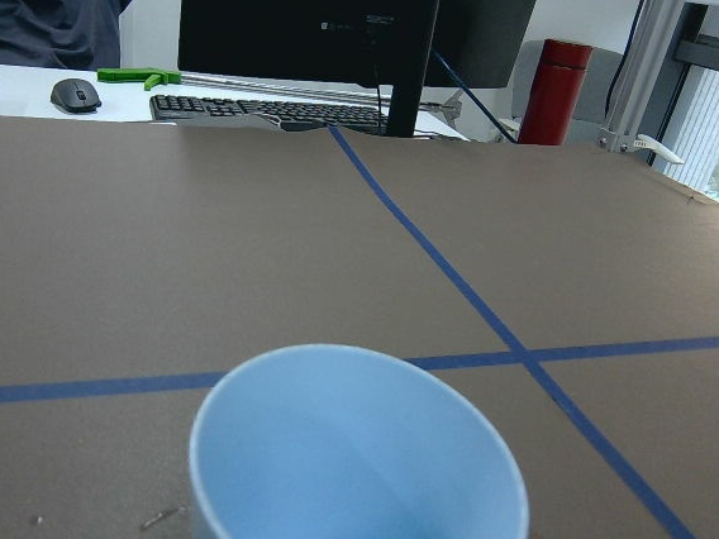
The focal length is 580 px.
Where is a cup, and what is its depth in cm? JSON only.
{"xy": [322, 440], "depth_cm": 17.5}
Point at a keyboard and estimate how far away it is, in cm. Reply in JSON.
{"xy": [290, 115], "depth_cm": 102.1}
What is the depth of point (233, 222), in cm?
42.5
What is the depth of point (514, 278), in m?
0.403
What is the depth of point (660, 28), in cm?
67.6
